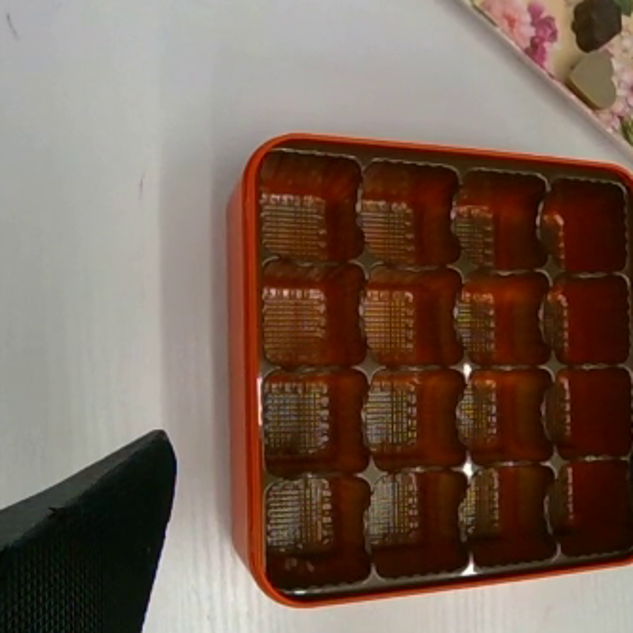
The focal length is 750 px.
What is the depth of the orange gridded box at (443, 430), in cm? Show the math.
Actual size ≈ 17.9 cm
Edge pixels: (443, 147), (443, 588)
Size in the image = 588 - 147 = 441 px
Distance from the camera = focal length · actual size / size in the image = 750 · 17.9 / 441 = 30.4 cm
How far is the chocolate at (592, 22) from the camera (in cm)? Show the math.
Actual size ≈ 2.5 cm
Edge pixels: (575, 34), (618, 6)
Size in the image = √((618 - 575)² + (34 - 6)²) = 51 px
Distance from the camera = focal length · actual size / size in the image = 750 · 2.5 / 51 = 36.8 cm
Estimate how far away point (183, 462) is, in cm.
31.5
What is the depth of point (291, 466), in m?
0.318
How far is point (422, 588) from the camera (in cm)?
29.3
